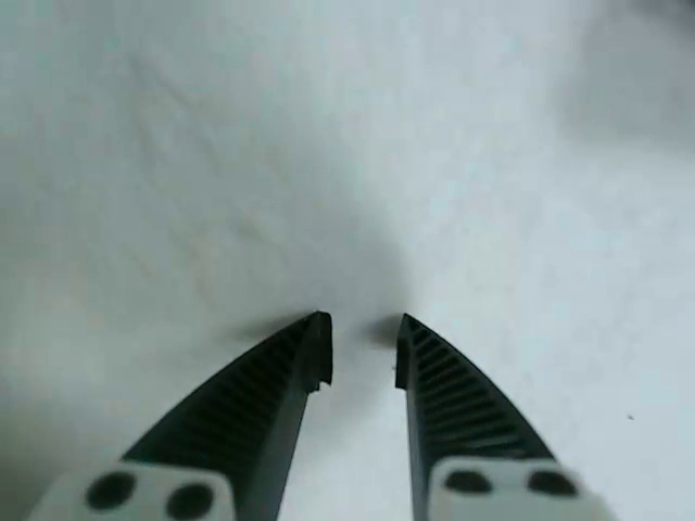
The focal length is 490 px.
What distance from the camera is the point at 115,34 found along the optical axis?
4.05 inches

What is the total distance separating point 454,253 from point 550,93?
0.140ft

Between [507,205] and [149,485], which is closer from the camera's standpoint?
[149,485]

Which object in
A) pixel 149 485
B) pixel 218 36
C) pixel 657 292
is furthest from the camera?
pixel 657 292

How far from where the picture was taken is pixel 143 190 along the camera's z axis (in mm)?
111

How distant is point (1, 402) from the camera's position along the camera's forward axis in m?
0.119

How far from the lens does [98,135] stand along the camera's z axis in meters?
0.107

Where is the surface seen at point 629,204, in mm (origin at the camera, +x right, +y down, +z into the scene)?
(67, -14, 121)

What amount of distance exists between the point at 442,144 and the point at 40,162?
0.294 feet

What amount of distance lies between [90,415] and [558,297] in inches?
4.76

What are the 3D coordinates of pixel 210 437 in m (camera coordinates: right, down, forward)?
(-0.026, 0.031, 0.086)

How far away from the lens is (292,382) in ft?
0.335

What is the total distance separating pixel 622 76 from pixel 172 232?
11.0 centimetres

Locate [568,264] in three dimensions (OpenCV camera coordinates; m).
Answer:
(0.053, 0.001, 0.123)

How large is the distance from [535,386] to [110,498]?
0.335ft

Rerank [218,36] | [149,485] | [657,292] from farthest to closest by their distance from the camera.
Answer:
[657,292] > [218,36] > [149,485]

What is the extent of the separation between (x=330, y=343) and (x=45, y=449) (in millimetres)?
77

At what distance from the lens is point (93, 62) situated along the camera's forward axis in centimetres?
10.4

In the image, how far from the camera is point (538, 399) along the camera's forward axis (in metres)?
0.131

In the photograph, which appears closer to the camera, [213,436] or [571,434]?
[213,436]

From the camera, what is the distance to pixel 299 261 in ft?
0.386

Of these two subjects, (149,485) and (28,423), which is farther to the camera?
(28,423)

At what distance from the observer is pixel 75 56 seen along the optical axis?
10.3 centimetres
